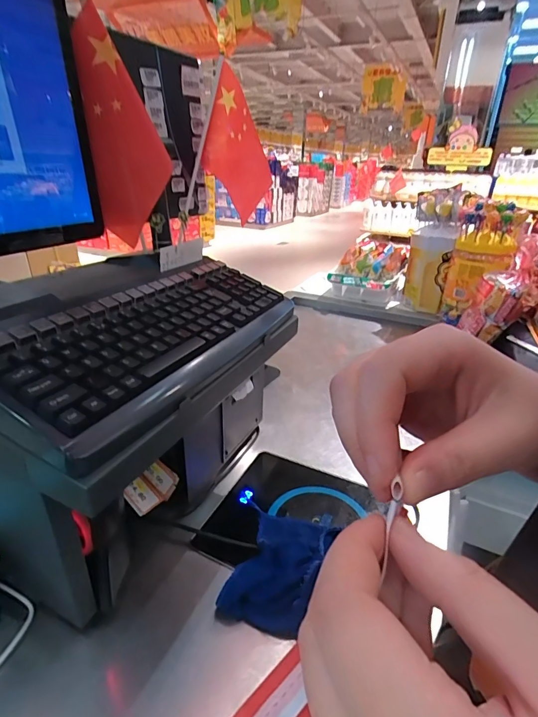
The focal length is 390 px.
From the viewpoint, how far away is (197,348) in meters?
0.39

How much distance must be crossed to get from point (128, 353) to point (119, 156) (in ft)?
0.87

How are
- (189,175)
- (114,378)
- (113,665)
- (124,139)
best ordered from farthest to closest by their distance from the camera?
(189,175)
(124,139)
(113,665)
(114,378)

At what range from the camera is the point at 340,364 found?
36.37 inches

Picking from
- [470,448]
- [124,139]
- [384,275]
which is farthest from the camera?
[384,275]

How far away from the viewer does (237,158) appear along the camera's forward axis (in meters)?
0.62

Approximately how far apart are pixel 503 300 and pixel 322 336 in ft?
1.65

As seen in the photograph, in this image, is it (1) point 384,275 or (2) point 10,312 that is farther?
(1) point 384,275

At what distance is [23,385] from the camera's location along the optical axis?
0.28 m

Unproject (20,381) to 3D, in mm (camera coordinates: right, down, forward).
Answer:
(-184, 17, 285)

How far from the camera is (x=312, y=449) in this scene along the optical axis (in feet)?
2.10

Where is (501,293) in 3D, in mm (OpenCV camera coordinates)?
(509, -144, 845)

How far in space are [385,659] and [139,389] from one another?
275 millimetres

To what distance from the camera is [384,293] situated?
1.25 meters

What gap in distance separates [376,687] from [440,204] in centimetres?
117.6

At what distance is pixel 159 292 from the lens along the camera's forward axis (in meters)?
0.46

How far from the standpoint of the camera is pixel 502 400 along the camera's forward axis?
15.4cm

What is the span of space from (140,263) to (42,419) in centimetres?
30.4

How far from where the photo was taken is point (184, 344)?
38.6 centimetres

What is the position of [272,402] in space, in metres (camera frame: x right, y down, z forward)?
(0.006, 0.087, 0.773)

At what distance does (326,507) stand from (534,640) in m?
0.47

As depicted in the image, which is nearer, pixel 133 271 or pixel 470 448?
pixel 470 448

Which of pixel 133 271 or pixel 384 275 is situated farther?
pixel 384 275
